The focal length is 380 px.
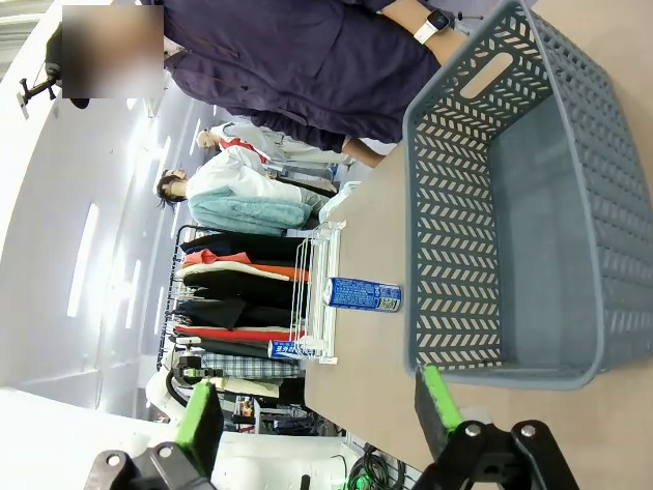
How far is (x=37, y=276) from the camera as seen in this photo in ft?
8.310

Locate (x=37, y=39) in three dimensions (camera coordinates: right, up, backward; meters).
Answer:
(-2.110, 1.520, -1.848)

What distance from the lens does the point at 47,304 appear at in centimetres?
268.0

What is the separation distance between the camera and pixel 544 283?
0.349 metres

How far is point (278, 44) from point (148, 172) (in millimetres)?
4349

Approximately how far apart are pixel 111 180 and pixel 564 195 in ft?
13.970

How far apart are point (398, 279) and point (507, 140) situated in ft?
1.128

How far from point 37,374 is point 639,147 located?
3.819 meters

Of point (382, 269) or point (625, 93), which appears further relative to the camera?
point (382, 269)

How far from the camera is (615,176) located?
0.212 meters

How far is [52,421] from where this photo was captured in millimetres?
1570

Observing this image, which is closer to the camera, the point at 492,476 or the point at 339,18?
the point at 492,476

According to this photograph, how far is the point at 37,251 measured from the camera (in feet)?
8.272

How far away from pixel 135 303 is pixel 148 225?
1049 millimetres

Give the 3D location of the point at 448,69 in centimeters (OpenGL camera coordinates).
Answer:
(13.1, 19.0, -36.1)

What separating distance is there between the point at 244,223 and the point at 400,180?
159.1 centimetres

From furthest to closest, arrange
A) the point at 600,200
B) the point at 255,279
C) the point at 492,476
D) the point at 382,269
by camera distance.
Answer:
the point at 255,279 → the point at 382,269 → the point at 600,200 → the point at 492,476

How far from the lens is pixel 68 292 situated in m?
3.020

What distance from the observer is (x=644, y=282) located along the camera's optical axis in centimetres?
20.0

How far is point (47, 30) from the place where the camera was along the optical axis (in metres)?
1.912

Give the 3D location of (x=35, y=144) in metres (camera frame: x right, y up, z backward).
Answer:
(-2.250, 0.793, -2.213)

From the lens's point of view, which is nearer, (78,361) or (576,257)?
(576,257)

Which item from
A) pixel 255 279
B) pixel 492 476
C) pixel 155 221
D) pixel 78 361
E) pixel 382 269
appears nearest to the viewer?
pixel 492 476
